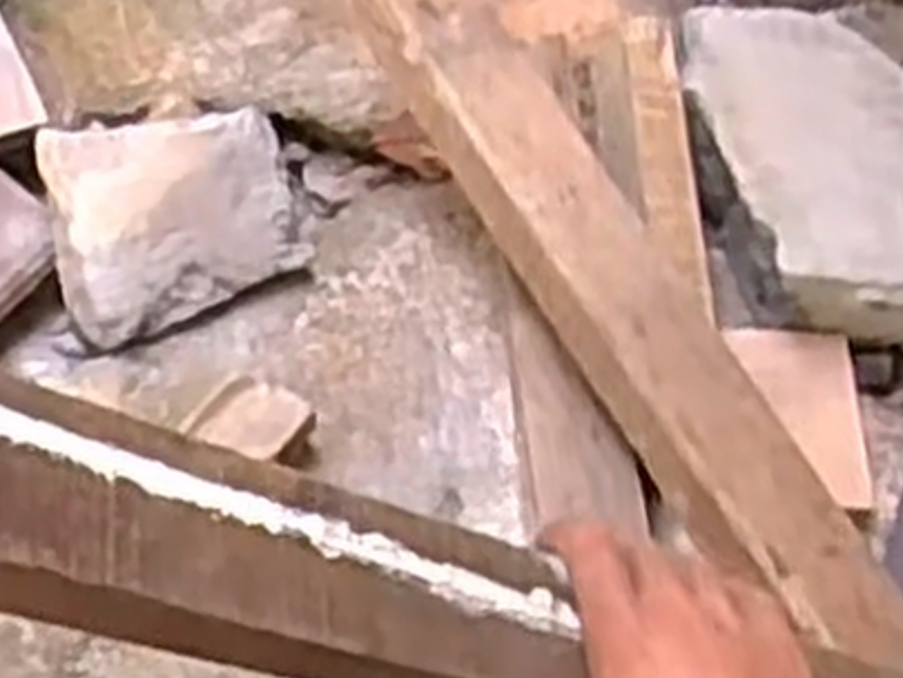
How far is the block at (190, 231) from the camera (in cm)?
97.1
